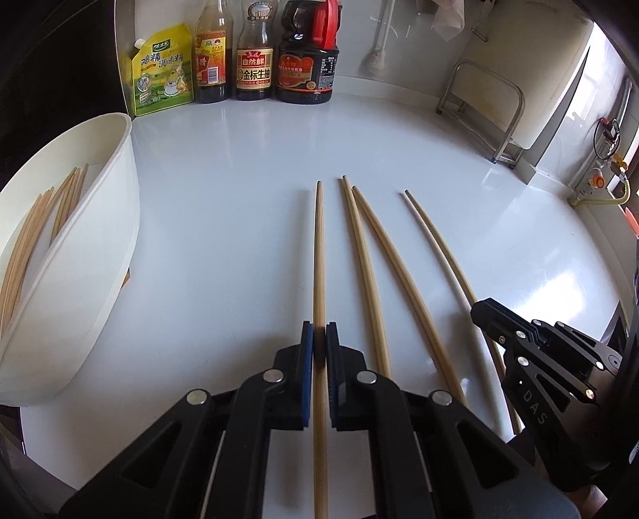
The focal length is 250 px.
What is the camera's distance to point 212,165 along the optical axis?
21.7 cm

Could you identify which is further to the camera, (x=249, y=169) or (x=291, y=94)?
(x=291, y=94)

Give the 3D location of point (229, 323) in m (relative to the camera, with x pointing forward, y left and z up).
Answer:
(0.135, 0.053, -0.033)

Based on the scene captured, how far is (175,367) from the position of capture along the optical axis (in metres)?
0.115

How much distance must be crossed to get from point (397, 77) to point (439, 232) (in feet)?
1.376

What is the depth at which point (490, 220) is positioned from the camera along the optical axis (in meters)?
0.232

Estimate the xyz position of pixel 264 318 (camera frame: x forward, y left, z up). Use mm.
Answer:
(141, 32, -30)

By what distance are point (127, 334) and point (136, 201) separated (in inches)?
3.79

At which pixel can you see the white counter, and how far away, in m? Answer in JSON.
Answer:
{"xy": [240, 168], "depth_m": 0.217}

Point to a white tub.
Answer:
[88,224]

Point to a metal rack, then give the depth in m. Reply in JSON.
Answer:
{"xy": [487, 108], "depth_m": 0.314}

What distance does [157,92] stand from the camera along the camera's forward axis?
284 mm

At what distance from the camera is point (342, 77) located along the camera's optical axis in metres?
0.377

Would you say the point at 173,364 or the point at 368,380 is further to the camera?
the point at 173,364

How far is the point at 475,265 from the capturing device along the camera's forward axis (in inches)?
7.45

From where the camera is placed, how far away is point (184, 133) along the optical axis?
25.7cm

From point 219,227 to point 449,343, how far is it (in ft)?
0.615

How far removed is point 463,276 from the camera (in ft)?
0.567

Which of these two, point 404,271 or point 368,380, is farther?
point 404,271

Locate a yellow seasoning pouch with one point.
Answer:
(162, 72)

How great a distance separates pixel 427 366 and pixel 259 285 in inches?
4.70
